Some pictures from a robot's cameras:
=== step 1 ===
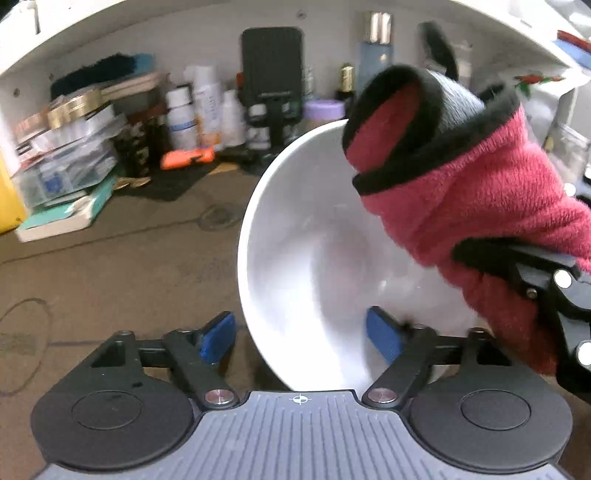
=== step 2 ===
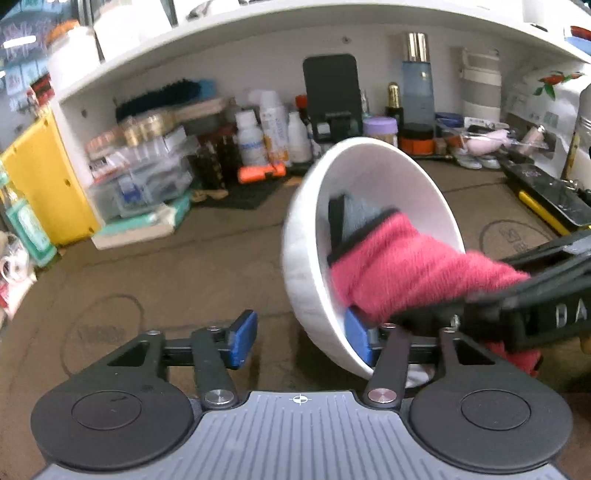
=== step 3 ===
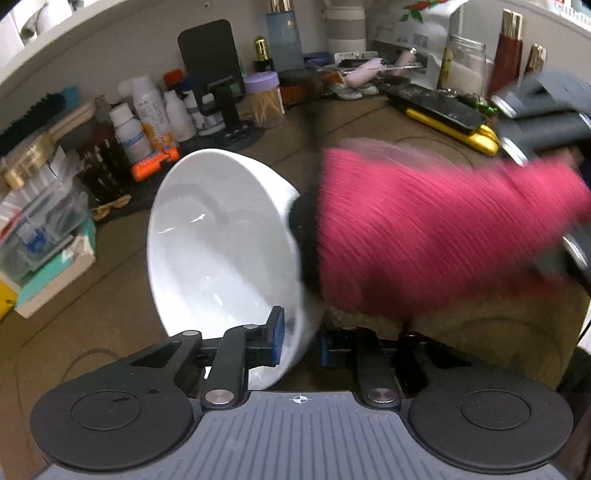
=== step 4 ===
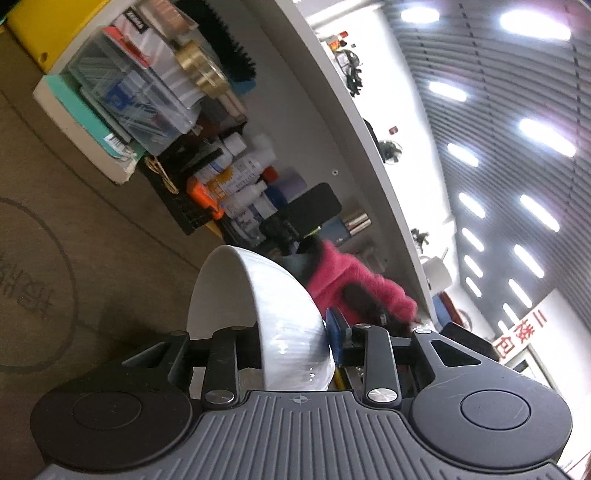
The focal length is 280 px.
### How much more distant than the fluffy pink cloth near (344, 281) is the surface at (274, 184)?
roughly 10.9 inches

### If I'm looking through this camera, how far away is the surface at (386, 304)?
roughly 9.2 inches

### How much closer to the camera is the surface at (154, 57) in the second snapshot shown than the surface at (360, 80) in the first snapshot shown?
3.5 inches

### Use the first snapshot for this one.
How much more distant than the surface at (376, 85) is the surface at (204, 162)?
roughly 9.2 inches

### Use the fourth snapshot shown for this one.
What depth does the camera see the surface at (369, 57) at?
roughly 95.3 inches

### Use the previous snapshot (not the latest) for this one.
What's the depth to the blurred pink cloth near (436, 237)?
roughly 2.6 inches

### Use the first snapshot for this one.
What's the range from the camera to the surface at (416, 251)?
roughly 4.4 inches

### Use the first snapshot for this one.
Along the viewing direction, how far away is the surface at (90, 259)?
roughly 8.0 inches

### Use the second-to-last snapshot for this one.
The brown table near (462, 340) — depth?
roughly 6.1 inches

